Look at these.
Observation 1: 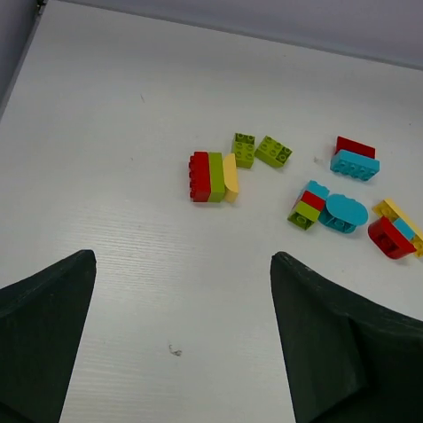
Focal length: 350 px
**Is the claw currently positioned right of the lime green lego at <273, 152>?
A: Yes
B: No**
B

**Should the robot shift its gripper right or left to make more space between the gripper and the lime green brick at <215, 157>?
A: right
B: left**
B

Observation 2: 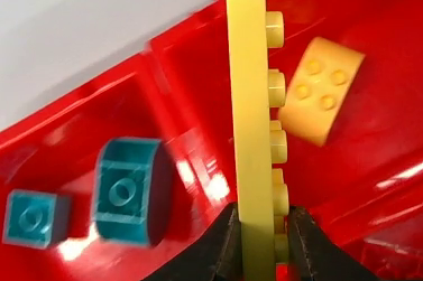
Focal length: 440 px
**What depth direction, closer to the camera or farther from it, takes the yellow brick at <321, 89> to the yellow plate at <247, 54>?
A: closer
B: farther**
A

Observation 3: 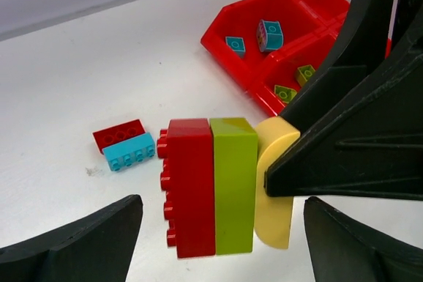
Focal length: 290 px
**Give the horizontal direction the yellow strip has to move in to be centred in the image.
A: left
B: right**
A

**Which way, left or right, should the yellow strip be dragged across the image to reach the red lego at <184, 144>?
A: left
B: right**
A

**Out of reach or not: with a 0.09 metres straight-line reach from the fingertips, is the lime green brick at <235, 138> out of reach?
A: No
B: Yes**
A

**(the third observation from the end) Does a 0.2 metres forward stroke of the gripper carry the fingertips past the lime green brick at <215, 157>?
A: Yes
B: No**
B

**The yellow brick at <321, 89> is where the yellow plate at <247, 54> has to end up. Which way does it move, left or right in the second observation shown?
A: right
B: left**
A

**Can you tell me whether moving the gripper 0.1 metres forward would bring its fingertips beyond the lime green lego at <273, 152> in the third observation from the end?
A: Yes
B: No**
B

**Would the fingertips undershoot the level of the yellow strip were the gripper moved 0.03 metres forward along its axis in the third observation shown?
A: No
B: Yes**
A

